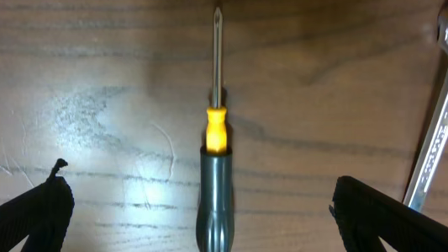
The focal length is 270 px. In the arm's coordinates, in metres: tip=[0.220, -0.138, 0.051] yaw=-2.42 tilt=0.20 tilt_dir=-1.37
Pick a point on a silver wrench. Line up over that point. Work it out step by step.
Silver wrench: pixel (440, 130)
Where the gripper would land: (188, 130)
Gap right in the image ≈ 0.145 m
Gap up in the image ≈ 0.001 m
Image right, in the arm's axes = (cos(yaw), sin(yaw)) = (cos(-2.42), sin(-2.42)) = (-0.751, -0.661)
Image up, in the arm's axes = (-sin(yaw), cos(yaw)) = (0.661, -0.751)
Move = gap right × image right + gap up × image up = 0.145 × (-0.751, -0.661) + 0.001 × (0.661, -0.751) = (-0.108, -0.097) m
Goal = tip + move = (0.220, -0.138) + (-0.108, -0.097) = (0.112, -0.235) m
Distance to move = √((-0.108)² + (-0.097)²) = 0.145 m
Lined up to begin with (within 0.02 m)? 0.145 ≥ 0.02, so no
